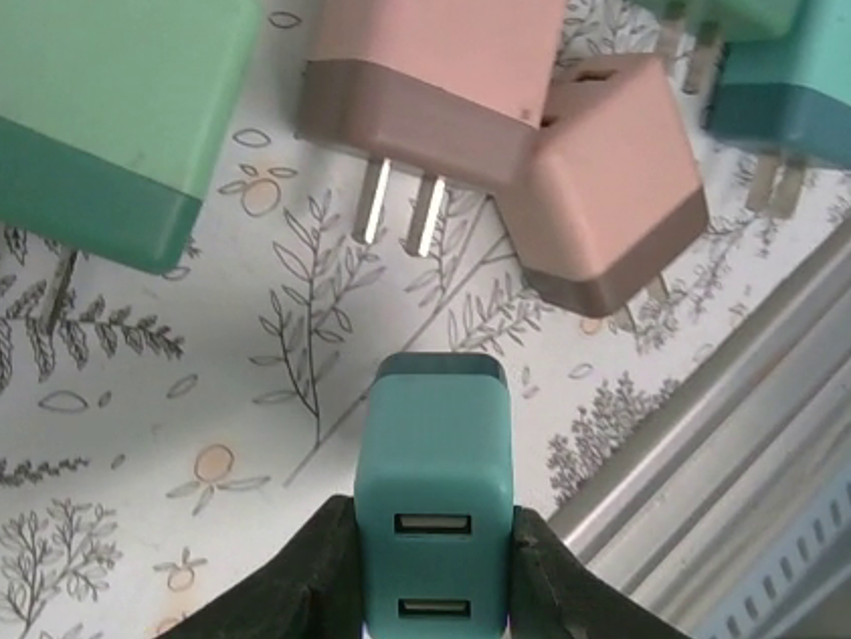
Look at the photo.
From this photo, how wide is the pink plug near (607, 205) (metres)? A rough figure will do. Format: JSON -> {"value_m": 0.04}
depth of the pink plug near (607, 205)
I need it in metres. A rough figure will do. Format: JSON -> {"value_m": 0.17}
Tell me how far into the scene the teal plug near (801, 98) sits, measured from the camera. I need it in metres. A rough figure will do. Format: JSON -> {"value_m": 0.19}
